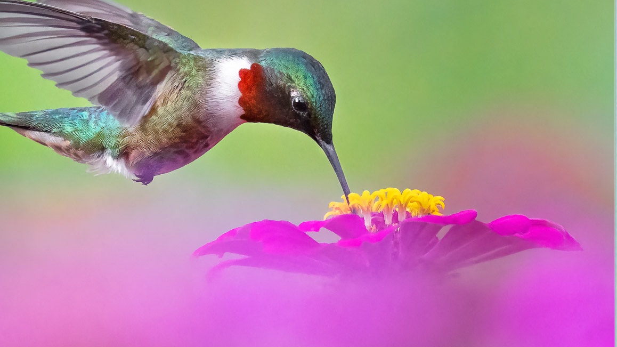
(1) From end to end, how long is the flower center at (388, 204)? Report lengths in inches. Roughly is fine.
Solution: 1
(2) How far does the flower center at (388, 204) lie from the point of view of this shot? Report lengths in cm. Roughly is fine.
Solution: 20
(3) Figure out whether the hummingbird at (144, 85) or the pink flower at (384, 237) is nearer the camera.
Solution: pink flower
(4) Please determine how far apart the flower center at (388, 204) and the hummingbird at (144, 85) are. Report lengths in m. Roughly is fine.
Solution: 0.06
